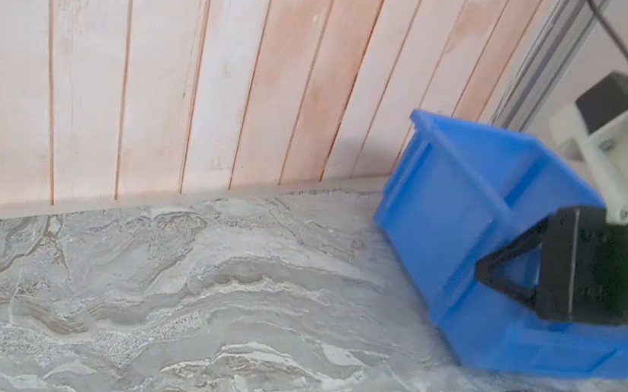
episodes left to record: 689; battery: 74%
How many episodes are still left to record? 689 episodes
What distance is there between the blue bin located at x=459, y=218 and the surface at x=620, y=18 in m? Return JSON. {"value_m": 0.388}
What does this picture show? It shows a blue plastic bin on a grey marbled surface next to a planked wall, with part of a black gripper at the right.
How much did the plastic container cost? I can't tell its price from the photo.
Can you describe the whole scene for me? A blue plastic bin sits on a grey, marble-patterned surface beside a wall of pale pinkish wood-look planks. A black gripper part and a white mechanical piece reach in from the right, in front of the bin.
